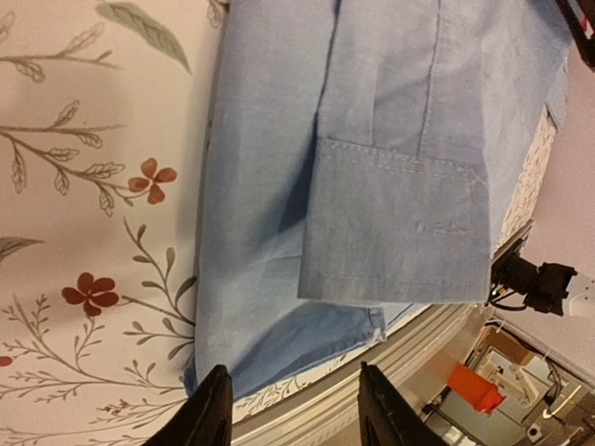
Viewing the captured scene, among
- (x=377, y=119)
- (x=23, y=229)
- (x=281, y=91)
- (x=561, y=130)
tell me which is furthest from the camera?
(x=561, y=130)

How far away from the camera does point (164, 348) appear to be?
0.121m

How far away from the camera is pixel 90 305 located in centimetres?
9.3

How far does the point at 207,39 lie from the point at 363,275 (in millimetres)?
92

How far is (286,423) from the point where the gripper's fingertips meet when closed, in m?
0.172

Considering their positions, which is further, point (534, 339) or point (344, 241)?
point (534, 339)

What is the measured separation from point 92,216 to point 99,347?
0.055 meters

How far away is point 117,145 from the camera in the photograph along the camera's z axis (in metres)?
0.082

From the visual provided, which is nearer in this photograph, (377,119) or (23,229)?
(23,229)

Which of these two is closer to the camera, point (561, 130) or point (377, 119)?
point (377, 119)

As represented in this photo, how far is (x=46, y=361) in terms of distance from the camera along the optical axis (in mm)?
88

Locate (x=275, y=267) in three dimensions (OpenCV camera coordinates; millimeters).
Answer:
(-8, 19, 126)

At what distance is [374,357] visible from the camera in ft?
0.883

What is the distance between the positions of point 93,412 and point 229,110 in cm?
14.5

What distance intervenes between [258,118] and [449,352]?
1.972ft

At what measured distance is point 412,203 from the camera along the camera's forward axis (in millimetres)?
109

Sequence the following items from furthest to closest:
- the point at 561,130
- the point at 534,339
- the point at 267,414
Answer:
the point at 534,339 > the point at 561,130 > the point at 267,414

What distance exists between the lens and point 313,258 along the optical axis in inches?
4.16

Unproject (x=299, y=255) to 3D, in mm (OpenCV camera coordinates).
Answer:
(2, 15, 133)

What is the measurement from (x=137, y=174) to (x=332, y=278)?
0.072m

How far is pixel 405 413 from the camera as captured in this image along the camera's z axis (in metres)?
0.063

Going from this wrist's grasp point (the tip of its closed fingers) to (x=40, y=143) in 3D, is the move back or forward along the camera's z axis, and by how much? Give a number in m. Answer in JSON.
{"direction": "back", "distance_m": 0.027}

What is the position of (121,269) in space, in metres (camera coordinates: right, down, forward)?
(-0.060, 0.018, 0.097)

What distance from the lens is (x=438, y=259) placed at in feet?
0.346

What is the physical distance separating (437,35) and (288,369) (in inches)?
7.05

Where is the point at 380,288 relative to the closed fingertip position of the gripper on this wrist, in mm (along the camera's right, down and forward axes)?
(29, -28, 11)

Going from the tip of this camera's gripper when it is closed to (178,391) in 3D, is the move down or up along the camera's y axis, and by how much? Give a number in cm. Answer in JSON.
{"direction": "down", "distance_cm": 3.5}
